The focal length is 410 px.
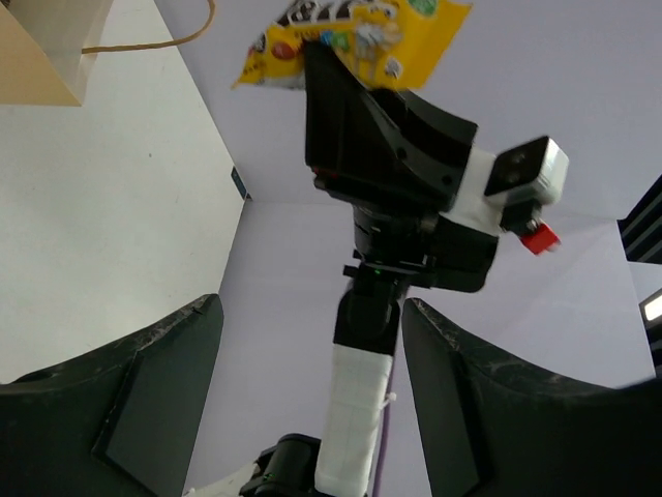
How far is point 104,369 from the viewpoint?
0.074m

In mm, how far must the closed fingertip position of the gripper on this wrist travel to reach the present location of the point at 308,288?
882

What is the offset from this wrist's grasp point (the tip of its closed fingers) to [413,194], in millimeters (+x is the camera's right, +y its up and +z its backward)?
(62, 54, -108)

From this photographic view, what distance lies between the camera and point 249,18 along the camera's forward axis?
0.691 metres

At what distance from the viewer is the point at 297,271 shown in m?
1.055

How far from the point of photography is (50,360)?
20.59 inches

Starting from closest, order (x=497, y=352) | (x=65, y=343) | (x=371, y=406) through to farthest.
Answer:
(x=497, y=352), (x=371, y=406), (x=65, y=343)

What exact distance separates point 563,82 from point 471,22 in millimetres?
209

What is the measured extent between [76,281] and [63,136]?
19.4cm

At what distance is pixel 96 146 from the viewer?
578 millimetres

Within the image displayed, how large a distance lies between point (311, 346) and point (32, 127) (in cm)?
68.4

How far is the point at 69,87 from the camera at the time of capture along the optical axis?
28.2 cm

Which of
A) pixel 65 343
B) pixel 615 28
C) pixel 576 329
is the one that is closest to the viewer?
pixel 65 343

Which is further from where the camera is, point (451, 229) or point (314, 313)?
point (314, 313)

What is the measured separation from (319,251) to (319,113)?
83.5cm

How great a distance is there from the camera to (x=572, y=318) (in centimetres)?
87.5

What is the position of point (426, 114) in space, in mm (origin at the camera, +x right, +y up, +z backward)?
(66, 88, -258)

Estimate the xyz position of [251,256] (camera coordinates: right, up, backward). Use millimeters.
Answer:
(-191, -10, -1094)

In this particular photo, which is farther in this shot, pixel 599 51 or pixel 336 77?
pixel 599 51

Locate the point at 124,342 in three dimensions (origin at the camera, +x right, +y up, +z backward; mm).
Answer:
(-46, -21, -94)

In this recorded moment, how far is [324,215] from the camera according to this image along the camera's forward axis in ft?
3.686

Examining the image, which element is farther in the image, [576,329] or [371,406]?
[576,329]

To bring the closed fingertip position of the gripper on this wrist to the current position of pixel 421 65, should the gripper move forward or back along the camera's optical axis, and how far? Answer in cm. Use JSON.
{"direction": "forward", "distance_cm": 5.6}

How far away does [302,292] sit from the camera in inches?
40.37

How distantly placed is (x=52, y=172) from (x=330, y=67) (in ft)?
1.480

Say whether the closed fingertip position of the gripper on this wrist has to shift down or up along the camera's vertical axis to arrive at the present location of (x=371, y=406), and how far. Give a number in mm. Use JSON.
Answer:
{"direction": "down", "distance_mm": 128}

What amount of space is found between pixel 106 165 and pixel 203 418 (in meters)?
0.591
